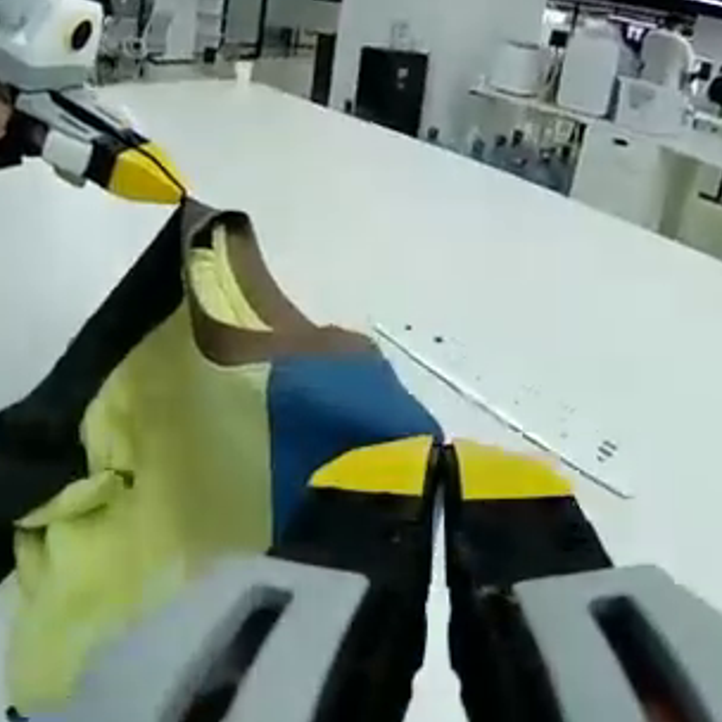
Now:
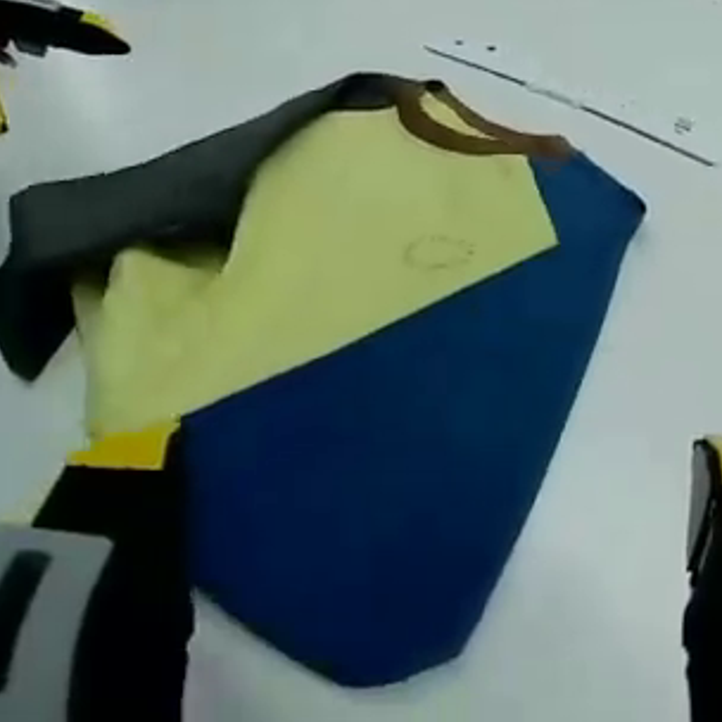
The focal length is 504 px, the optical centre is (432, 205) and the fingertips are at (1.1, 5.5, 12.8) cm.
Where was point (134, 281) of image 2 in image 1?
[66, 562]
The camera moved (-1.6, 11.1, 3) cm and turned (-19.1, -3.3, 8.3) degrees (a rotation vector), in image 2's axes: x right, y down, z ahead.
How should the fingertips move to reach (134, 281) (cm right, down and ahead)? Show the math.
Match in image 1: (66, 562)
Lens distortion: too large to triangulate
Depth by eye: about 19.3 cm
Right of the camera: about -13.2 cm
Down from the camera: about 3.3 cm
Offset = (right, down, depth) - fingertips = (-13.2, 3.3, 19.3) - (1.1, 5.5, 12.8) = (-14.3, -2.2, 6.5) cm
Is that point where the fingertips would close? no
